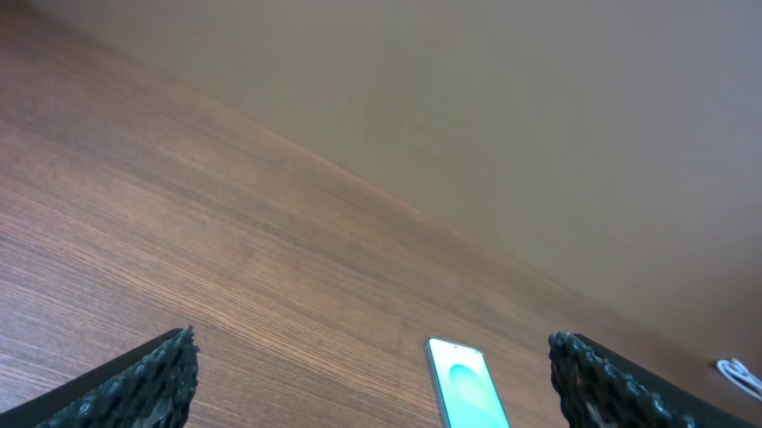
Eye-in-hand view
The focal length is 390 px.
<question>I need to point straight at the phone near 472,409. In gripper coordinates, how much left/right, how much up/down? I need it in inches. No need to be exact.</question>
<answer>3 right / 9 down</answer>
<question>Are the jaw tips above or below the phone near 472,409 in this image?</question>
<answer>above</answer>
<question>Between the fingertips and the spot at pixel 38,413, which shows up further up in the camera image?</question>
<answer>the fingertips</answer>
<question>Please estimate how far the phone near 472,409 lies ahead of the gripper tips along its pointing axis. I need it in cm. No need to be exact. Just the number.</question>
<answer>16</answer>
